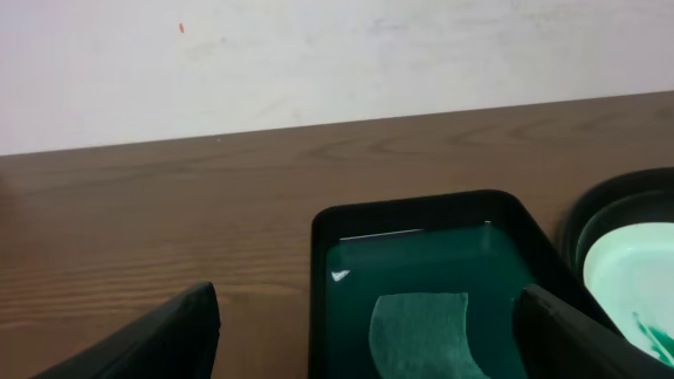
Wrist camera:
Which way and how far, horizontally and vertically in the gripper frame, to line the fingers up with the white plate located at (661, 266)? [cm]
24.1 centimetres to the right; 13.4 centimetres down
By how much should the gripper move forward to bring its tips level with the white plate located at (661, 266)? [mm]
171 millimetres
